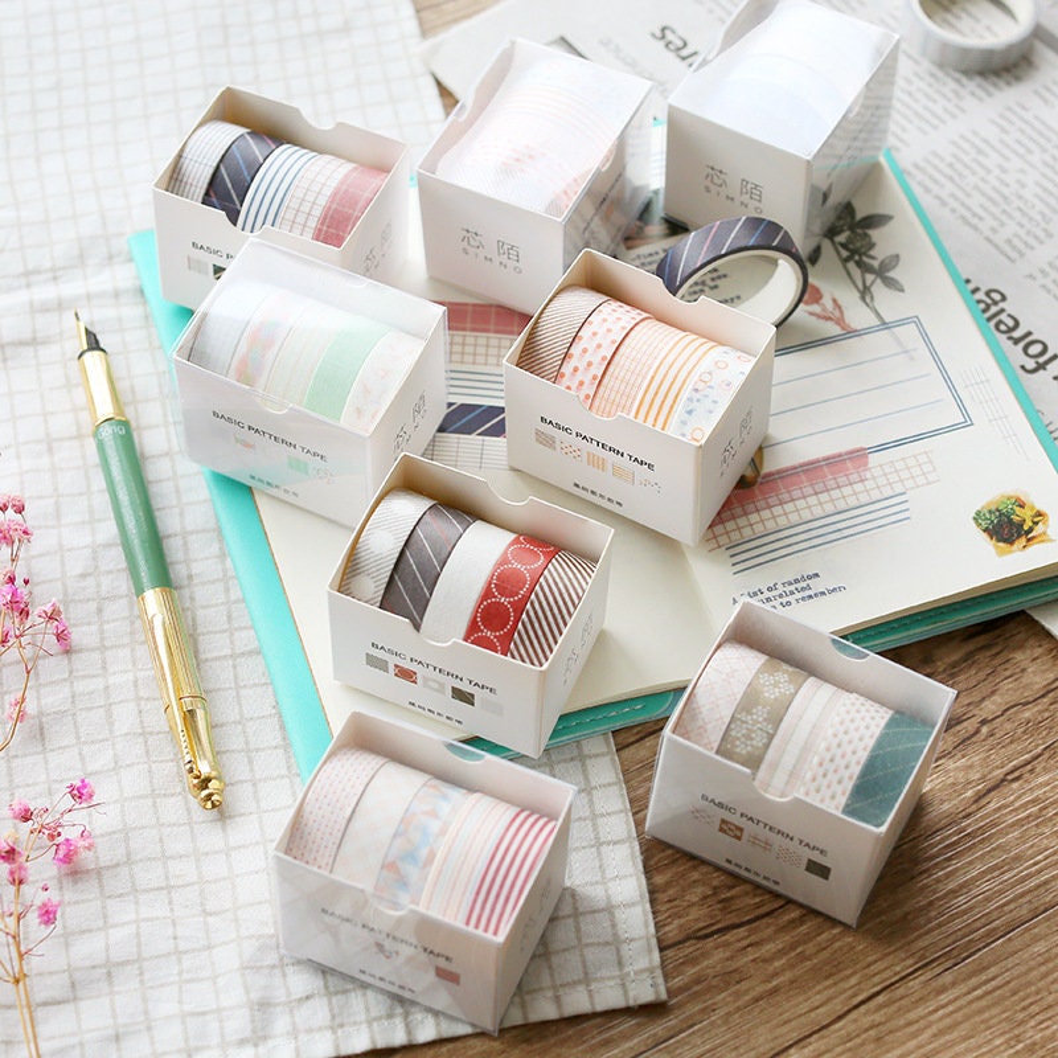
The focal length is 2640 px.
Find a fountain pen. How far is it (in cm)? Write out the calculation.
Pixel: (150, 575)
Opposite edges: (74, 314), (213, 806)
Size in pixels = sqrt((213 - 74)^2 + (806 - 314)^2) = 511 px
Real size: about 14.4 cm
Depth = focal length * real size / size in pixels = 2640 * 14.4 / 511 = 74.4 cm
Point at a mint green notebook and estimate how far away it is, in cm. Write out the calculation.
Pixel: (275, 601)
Opposite edges: (128, 240), (493, 751)
Size in pixels = sqrt((493 - 128)^2 + (751 - 240)^2) = 628 px
Real size: about 17.7 cm
Depth = focal length * real size / size in pixels = 2640 * 17.7 / 628 = 74.4 cm
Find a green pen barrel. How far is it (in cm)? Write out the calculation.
Pixel: (131, 505)
Opposite edges: (109, 419), (152, 586)
Size in pixels = sqrt((152 - 109)^2 + (586 - 419)^2) = 172 px
Real size: about 5.0 cm
Depth = focal length * real size / size in pixels = 2640 * 5.0 / 172 = 76.7 cm
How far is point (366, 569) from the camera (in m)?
0.712
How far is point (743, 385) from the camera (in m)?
0.738
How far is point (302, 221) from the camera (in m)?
0.784
